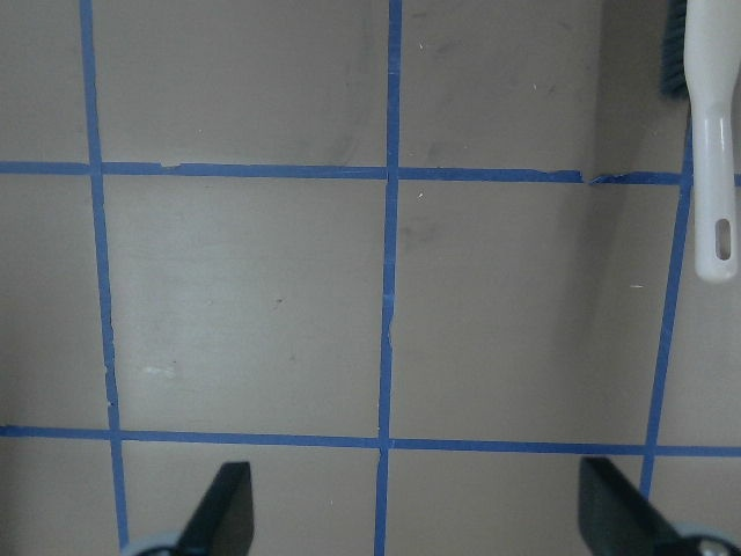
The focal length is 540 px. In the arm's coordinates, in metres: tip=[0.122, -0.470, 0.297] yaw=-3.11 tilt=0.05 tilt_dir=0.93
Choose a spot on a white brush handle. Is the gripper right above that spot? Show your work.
White brush handle: at (713, 20)
Spot straight below the gripper: (399, 299)
Error right in the image ≈ 0.213 m
Error up in the image ≈ 0.201 m
Image right, in the arm's axes = (cos(yaw), sin(yaw)) = (cos(-3.11), sin(-3.11)) = (-1.000, -0.032)
Image up, in the arm's axes = (-sin(yaw), cos(yaw)) = (0.032, -1.000)
Move = error right × image right + error up × image up = 0.213 × (-1.000, -0.032) + 0.201 × (0.032, -1.000) = (-0.207, -0.208) m
New position = tip + move = (0.122, -0.470) + (-0.207, -0.208) = (-0.085, -0.678) m
Distance to move = √((-0.207)² + (-0.208)²) = 0.293 m
Lined up (within 0.02 m)? 0.293 ≥ 0.02, so no
